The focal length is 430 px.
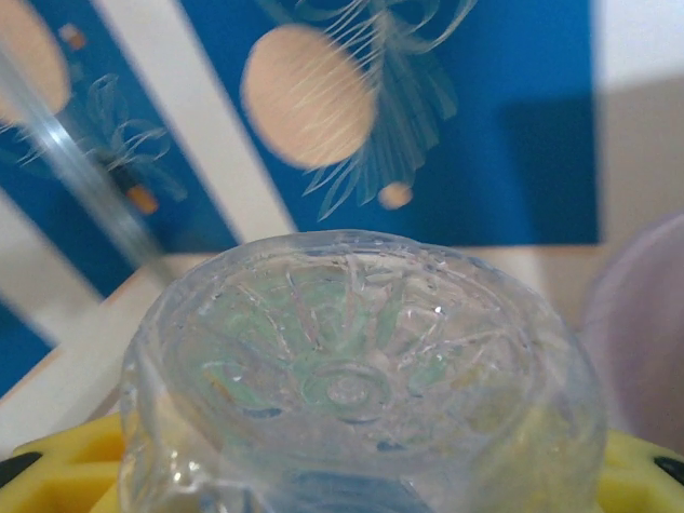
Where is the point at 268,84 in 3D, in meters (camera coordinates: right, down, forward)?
(-0.088, -0.207, 0.509)

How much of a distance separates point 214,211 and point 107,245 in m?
0.269

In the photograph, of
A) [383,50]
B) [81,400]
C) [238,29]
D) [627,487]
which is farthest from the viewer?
[81,400]

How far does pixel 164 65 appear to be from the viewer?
55.5 centimetres

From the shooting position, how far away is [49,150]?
72.3cm

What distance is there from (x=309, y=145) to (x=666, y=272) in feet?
1.347

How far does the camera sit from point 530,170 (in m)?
0.446

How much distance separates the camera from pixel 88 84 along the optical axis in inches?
25.30

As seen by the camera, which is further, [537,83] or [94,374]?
[94,374]

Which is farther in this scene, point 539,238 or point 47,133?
point 47,133

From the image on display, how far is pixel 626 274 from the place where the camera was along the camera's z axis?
217 millimetres

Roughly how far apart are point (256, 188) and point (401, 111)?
267 mm

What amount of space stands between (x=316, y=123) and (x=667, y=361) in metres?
0.419

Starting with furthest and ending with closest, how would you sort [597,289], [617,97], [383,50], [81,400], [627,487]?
1. [81,400]
2. [383,50]
3. [617,97]
4. [597,289]
5. [627,487]

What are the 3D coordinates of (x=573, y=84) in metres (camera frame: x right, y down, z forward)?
(0.207, -0.153, 0.377)

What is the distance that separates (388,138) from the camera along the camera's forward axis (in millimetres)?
491

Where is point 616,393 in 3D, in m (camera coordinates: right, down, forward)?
(0.121, 0.061, 0.186)

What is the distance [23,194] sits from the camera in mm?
701

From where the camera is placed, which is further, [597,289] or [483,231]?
[483,231]

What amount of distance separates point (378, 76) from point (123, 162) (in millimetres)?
511

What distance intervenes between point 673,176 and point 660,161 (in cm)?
2.1

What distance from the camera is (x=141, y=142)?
0.679 metres

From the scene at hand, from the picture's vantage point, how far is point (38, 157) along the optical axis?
0.719 metres
